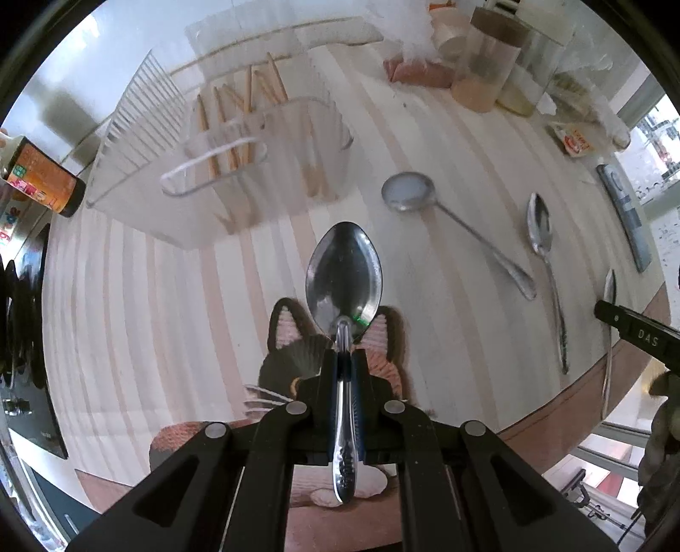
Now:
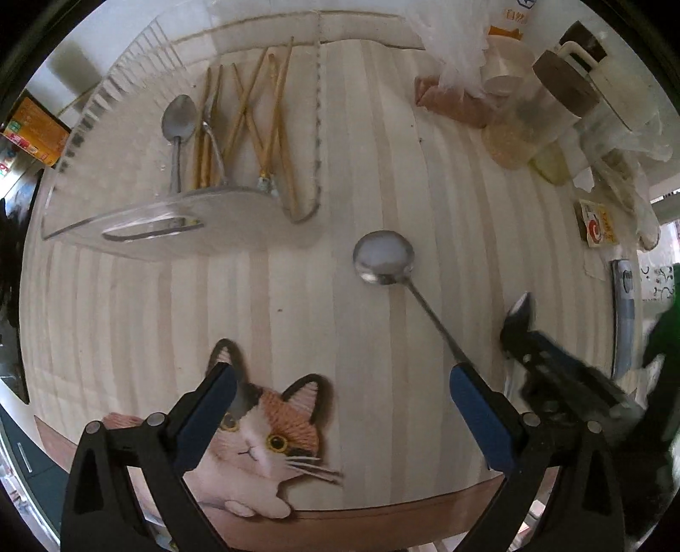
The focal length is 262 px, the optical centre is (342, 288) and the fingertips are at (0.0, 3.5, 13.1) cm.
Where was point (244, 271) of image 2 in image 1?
[287, 230]
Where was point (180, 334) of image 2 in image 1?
[234, 310]
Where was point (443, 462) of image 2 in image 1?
[524, 371]
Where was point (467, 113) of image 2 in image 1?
[433, 77]
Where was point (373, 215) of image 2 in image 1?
[387, 165]
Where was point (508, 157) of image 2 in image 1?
[477, 101]
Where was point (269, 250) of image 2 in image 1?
[307, 208]
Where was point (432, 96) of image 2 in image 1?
[401, 71]
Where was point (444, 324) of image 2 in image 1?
[477, 231]
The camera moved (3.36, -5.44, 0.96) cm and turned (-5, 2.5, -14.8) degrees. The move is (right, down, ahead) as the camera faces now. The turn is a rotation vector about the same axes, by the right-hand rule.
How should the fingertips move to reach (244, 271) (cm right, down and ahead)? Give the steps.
Same point in image 1: (287, 230)
Lens distortion: small
With the camera's turn undone = (287, 230) rotated by (5, -2.5, 14.8) degrees = (294, 191)
Shift in y = 191 - 271 = -80 px
Pixels from centre = 191 - 288 = -97 px
Depth = (focal length · move down - pixels from centre · move ahead) / shift = (262 · (-5.44) - (-97) · 0.96) / (-80) = (-1425.28 - (-93.12)) / (-80) = -1332.16 / (-80) = 16.7 cm
Right of the camera ≈ -6.7 cm
Down from the camera ≈ -1.1 cm
Offset = (right, down, depth) - fingertips = (-6.7, -1.1, 16.7) - (0.0, 3.5, 13.1) = (-6.7, -4.6, 3.6) cm
Is that point where the fingertips would close? no
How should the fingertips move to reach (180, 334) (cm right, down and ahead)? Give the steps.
Same point in image 1: (234, 310)
Lens distortion: too large to triangulate
Estimated depth ≈ 16.3 cm
Right of the camera ≈ -11.8 cm
Down from the camera ≈ 3.4 cm
Offset = (right, down, depth) - fingertips = (-11.8, 3.4, 16.3) - (0.0, 3.5, 13.1) = (-11.8, -0.1, 3.2) cm
Is that point where the fingertips would close? no
